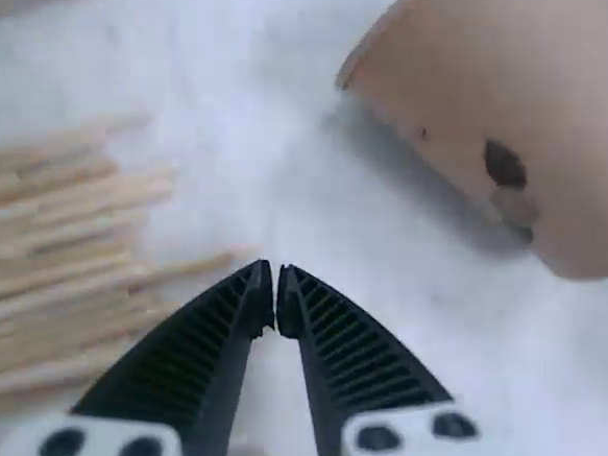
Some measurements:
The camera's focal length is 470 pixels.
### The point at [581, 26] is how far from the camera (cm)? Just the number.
10.0

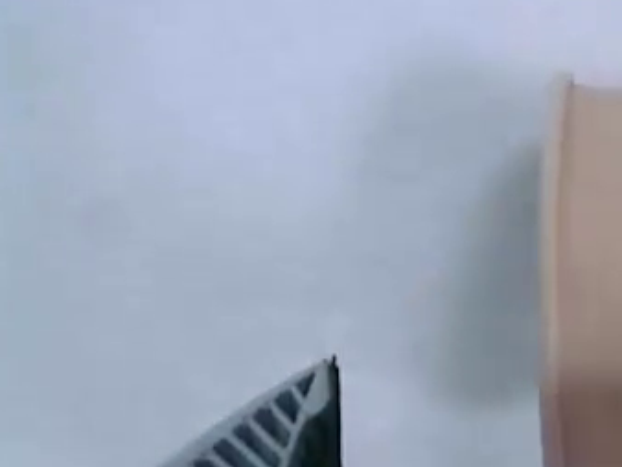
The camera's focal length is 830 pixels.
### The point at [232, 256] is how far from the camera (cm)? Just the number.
17.3

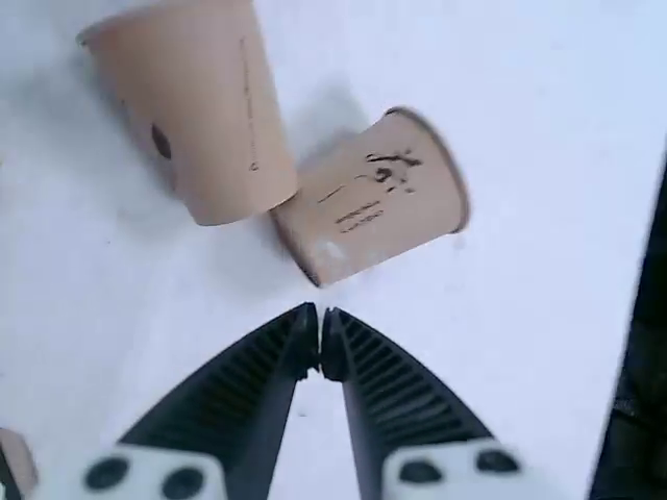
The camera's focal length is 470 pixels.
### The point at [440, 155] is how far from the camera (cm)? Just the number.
22.5

